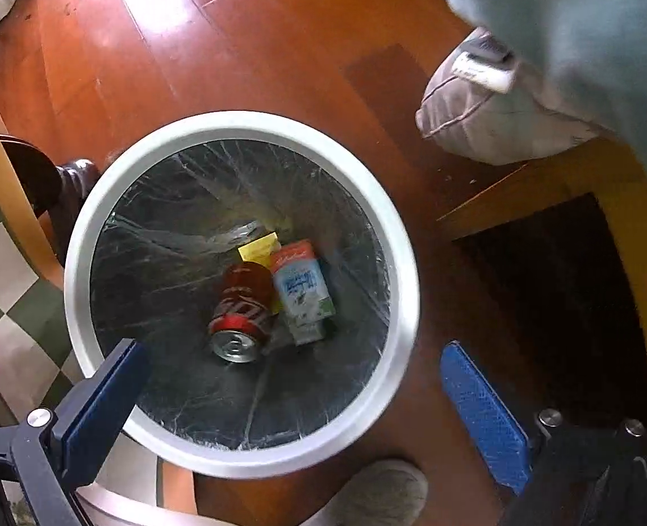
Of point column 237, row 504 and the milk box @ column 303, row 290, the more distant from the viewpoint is point column 237, row 504.
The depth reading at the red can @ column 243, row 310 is 356 mm.
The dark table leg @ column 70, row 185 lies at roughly 451 mm from the camera.
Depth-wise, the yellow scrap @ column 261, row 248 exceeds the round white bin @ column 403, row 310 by 236 mm.
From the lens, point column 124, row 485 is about 247 mm away.
